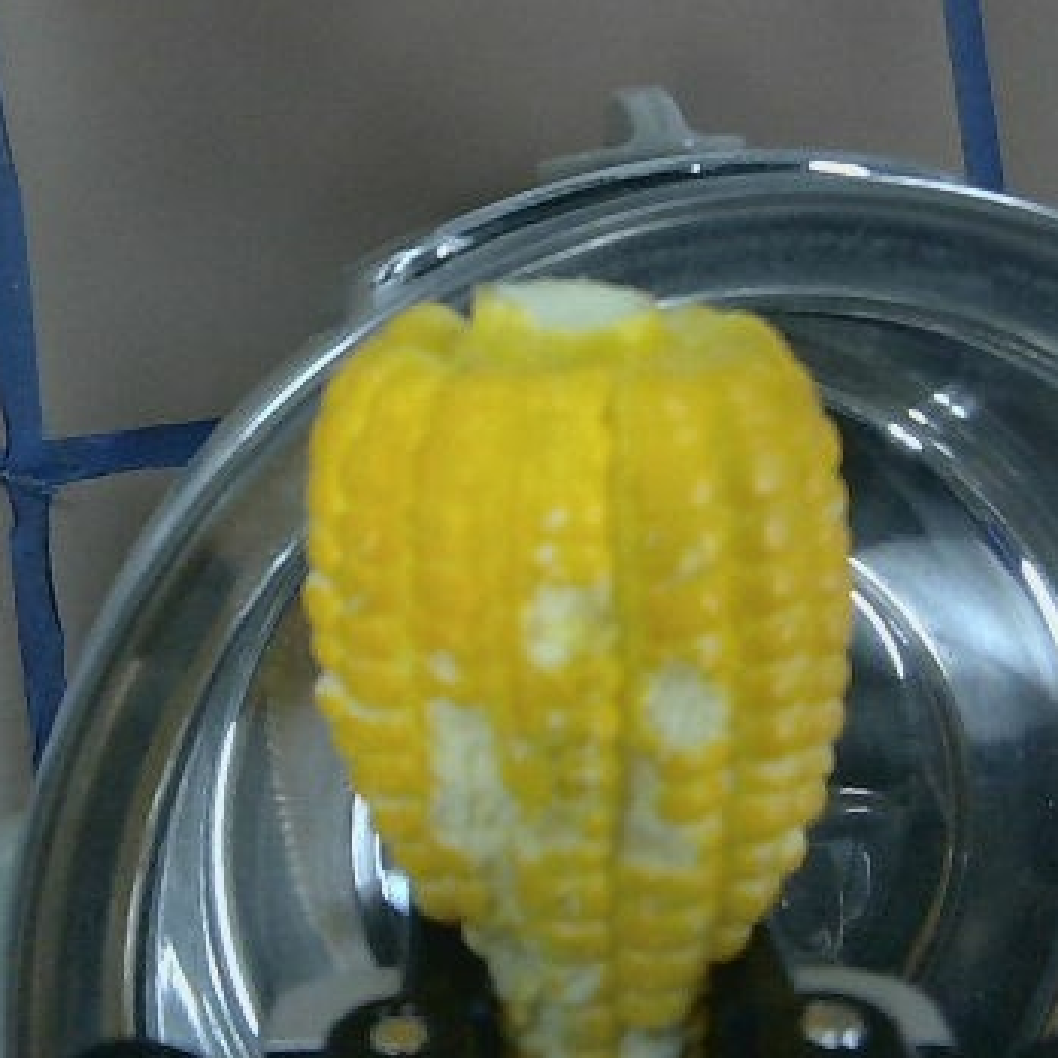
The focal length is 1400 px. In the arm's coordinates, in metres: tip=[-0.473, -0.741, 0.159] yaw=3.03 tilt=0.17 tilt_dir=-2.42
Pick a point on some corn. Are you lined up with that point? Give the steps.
Corn: pixel (580, 586)
Spot straight below the gripper: (571, 914)
Offset right in the picture ≈ -0.007 m
Offset up in the picture ≈ 0.042 m
Picture right, in the arm's axes = (cos(yaw), sin(yaw)) = (cos(3.03), sin(3.03)) = (-0.994, 0.111)
Picture up, in the arm's axes = (-sin(yaw), cos(yaw)) = (-0.111, -0.994)
Move = offset right × picture right + offset up × picture up = -0.007 × (-0.994, 0.111) + 0.042 × (-0.111, -0.994) = (0.002, -0.043) m
Target = tip + move = (-0.473, -0.741) + (0.002, -0.043) = (-0.471, -0.784) m
Distance to move = √(0.002² + (-0.043)²) = 0.043 m
Lined up (within 0.02 m)? 0.043 ≥ 0.02, so no
